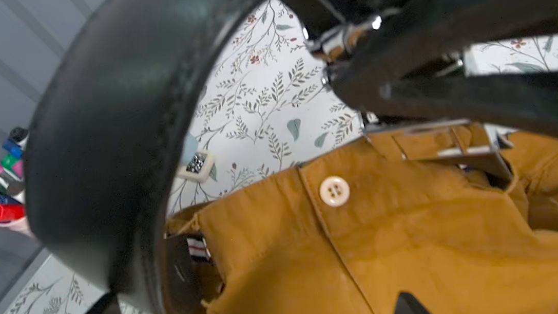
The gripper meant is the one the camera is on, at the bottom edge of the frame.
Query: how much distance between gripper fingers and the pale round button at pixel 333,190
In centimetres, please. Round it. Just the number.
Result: 10
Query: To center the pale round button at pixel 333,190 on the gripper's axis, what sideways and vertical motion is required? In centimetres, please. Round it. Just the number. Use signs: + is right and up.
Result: (4, -3)
